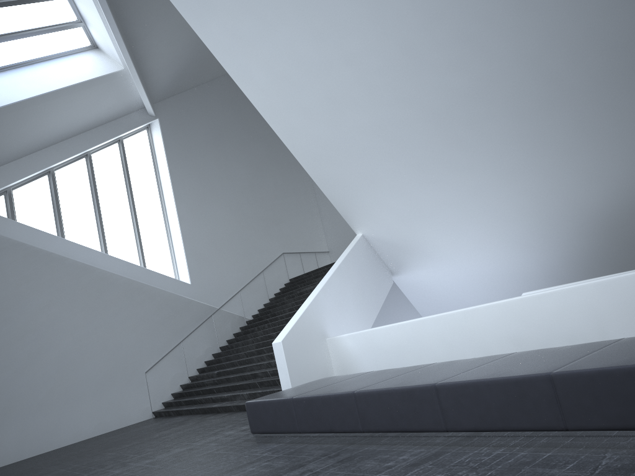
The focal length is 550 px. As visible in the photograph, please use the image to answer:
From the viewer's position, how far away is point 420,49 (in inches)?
359

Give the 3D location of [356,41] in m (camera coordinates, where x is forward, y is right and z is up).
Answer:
(9.58, 0.69, 3.43)

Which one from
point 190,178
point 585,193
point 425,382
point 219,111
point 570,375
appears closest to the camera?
point 570,375

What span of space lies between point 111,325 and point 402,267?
8.55 meters

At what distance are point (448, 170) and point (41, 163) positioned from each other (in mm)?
10788

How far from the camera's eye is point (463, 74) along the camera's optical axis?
917 centimetres

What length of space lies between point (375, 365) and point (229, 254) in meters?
10.0

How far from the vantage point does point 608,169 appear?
956 cm

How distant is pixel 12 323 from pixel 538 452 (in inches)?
498

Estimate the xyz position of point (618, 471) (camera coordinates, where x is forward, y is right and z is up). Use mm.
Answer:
(3464, 1896, -1474)

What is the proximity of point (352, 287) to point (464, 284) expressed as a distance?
369 centimetres

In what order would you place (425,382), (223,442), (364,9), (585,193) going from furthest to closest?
(585,193) → (364,9) → (223,442) → (425,382)

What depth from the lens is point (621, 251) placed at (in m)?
11.4

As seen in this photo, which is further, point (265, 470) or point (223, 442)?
point (223, 442)

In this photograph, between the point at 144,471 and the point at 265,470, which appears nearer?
the point at 265,470

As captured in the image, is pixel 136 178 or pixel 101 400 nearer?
pixel 101 400

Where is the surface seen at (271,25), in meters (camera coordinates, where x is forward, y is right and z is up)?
(10.19, -0.84, 3.94)

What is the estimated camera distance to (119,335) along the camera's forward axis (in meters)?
15.3

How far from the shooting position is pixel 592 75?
8.11m

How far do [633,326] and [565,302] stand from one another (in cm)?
93

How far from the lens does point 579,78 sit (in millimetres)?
8242

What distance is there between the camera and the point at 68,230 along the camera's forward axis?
15671mm

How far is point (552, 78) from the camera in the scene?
8.46m
